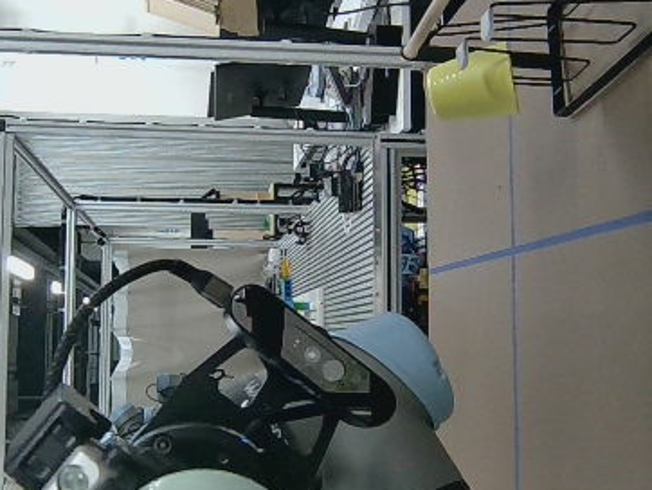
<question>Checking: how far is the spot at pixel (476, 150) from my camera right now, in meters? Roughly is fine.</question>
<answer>The spot at pixel (476, 150) sits about 1.24 m away.</answer>
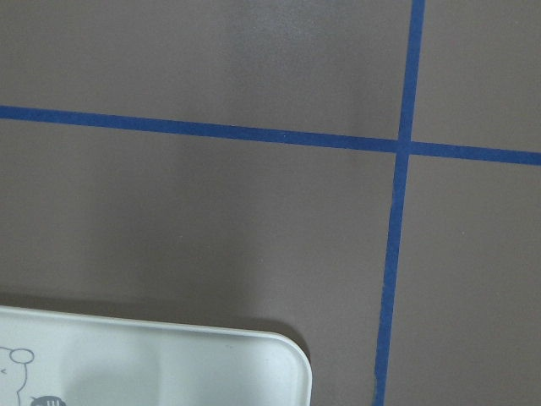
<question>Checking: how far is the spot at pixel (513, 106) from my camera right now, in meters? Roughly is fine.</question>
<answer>The spot at pixel (513, 106) sits about 0.30 m away.</answer>
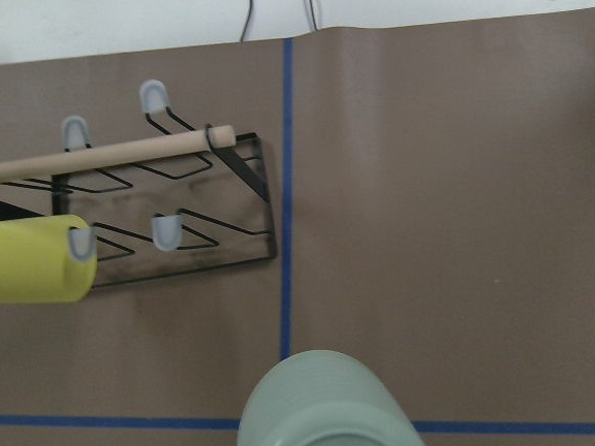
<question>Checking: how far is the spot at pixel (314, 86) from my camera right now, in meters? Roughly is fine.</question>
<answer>The spot at pixel (314, 86) sits about 0.50 m away.</answer>
